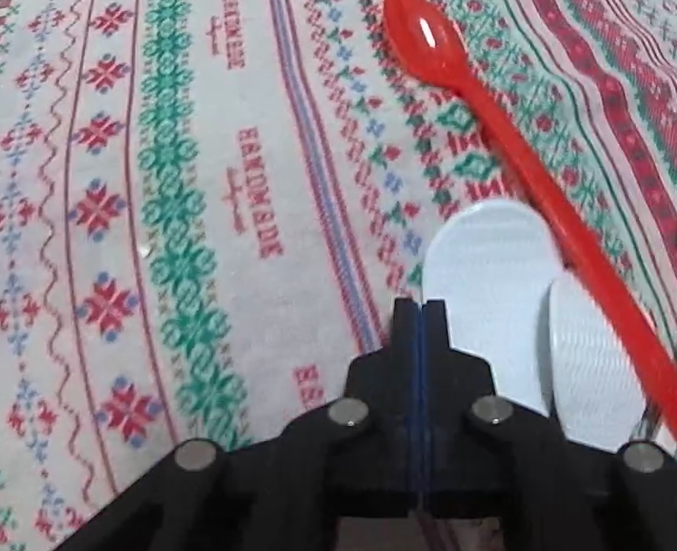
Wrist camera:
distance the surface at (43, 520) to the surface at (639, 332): 194 mm
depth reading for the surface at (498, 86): 170 mm
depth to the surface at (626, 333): 142 mm
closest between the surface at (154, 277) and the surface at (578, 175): the surface at (154, 277)
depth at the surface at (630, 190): 163 mm
